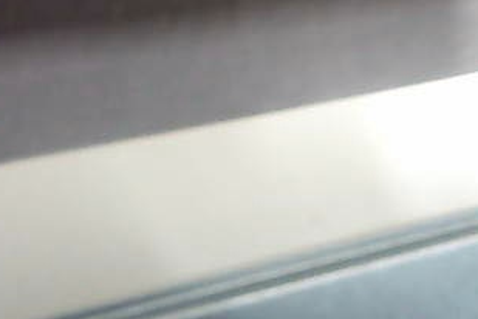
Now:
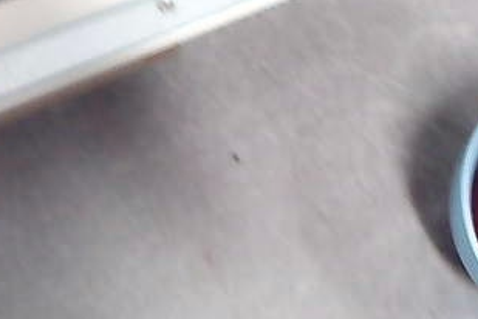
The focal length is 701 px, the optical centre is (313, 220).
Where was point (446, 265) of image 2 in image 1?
out of view
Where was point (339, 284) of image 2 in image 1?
out of view
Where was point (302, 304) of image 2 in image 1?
out of view
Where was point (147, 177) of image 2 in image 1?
out of view
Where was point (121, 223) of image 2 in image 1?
out of view
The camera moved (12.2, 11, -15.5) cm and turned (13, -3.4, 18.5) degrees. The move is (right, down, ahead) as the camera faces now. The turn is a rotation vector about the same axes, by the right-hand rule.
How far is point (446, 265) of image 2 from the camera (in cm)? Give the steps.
In image 1: out of view, so can't triangulate
Estimated depth ≈ 34.7 cm
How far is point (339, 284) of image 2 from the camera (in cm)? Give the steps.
In image 1: out of view, so can't triangulate
Estimated depth ≈ 33.3 cm
